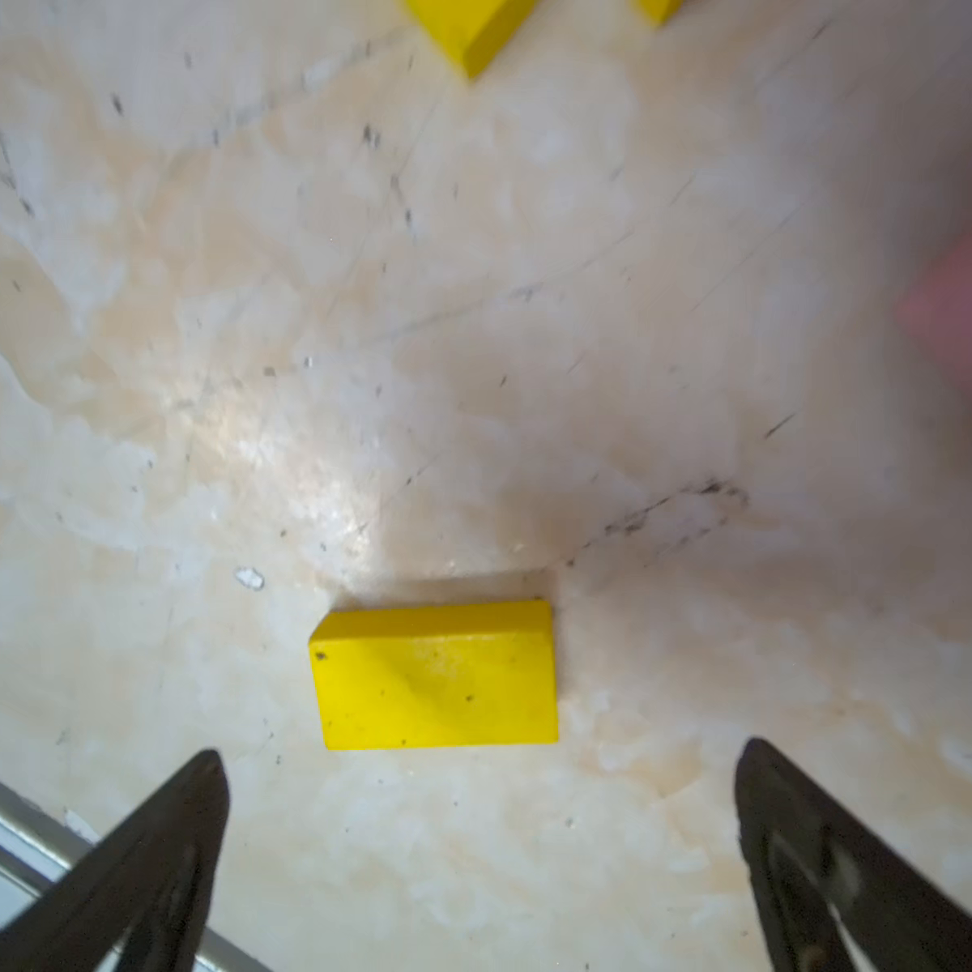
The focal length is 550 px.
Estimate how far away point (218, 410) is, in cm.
13.9
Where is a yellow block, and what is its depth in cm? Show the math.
Location: (423, 676)
Edges: (315, 684), (554, 671)
Apparent size = sqrt((554 - 315)^2 + (684 - 671)^2) = 239 px
Real size ≈ 6.0 cm
Distance = focal length * real size / apparent size = 550 * 6.0 / 239 = 13.8 cm
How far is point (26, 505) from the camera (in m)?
0.15
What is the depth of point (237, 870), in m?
0.17
